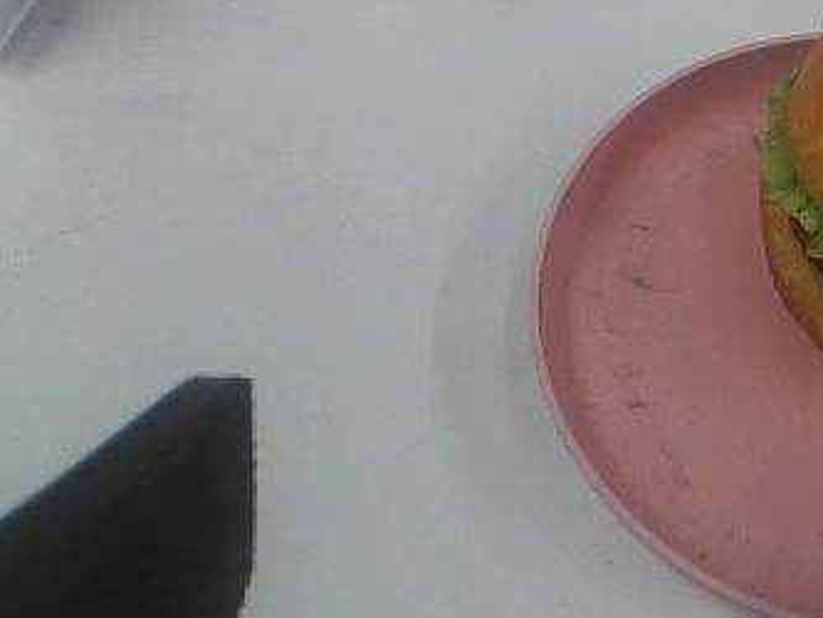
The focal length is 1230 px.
How far is the pink plate at (x=668, y=414) from the end effector fingertips? Answer: 26.5 cm
